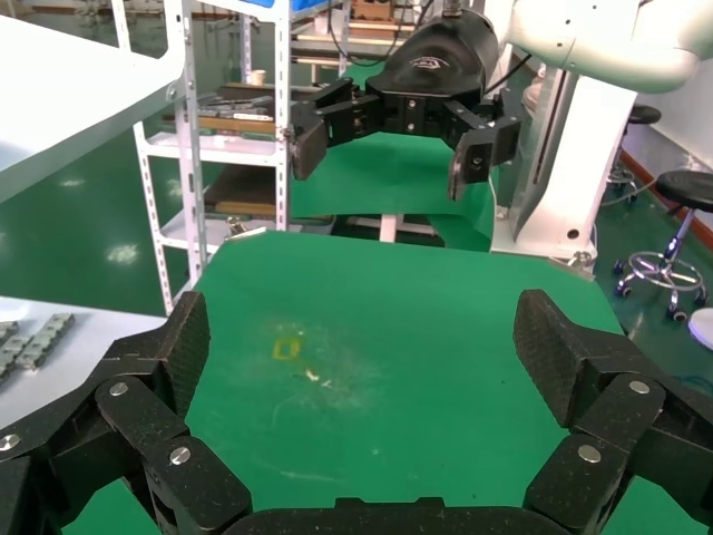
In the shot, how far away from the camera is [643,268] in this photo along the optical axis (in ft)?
8.02

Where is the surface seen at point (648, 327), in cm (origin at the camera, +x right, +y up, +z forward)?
(123.4, -25.4, 212.0)

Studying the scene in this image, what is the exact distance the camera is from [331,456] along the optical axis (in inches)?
18.39

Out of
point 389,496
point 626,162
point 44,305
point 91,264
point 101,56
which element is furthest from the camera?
point 626,162

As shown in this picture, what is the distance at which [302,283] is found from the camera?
0.70 metres

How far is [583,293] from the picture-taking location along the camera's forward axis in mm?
753

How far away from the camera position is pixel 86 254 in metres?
2.09

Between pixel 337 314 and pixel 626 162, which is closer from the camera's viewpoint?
pixel 337 314

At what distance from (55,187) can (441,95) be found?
2.85m

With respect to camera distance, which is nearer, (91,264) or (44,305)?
(44,305)

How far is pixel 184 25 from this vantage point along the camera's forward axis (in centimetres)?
55.6

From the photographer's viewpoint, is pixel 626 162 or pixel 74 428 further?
pixel 626 162

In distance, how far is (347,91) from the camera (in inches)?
13.09

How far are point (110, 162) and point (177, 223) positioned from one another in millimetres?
1552

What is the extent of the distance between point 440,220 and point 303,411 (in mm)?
1139

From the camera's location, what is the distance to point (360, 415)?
0.51 m

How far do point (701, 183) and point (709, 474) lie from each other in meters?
2.40

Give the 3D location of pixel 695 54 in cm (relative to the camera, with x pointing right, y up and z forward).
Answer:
(32.7, 20.7, 49.0)

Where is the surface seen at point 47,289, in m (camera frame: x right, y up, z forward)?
(-1.249, -0.088, 1.869)

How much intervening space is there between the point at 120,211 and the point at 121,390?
2.62 metres

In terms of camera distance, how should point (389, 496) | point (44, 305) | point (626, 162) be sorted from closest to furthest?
point (389, 496), point (44, 305), point (626, 162)

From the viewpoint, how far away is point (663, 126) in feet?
10.56

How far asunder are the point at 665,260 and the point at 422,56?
8.068 ft
